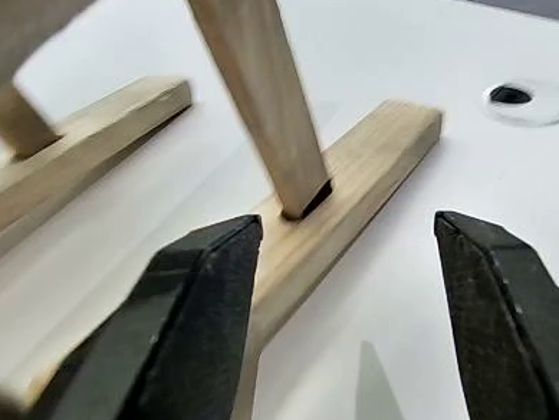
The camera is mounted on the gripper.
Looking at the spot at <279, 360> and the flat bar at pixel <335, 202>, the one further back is the flat bar at pixel <335, 202>.
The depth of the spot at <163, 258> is 7.7cm.
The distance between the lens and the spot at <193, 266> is 7.4cm.
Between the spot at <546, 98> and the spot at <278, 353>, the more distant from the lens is the spot at <546, 98>.
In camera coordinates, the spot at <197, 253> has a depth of 7.7cm.
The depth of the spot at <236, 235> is 9.0cm.
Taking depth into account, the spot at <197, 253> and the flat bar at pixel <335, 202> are 11.8cm apart.
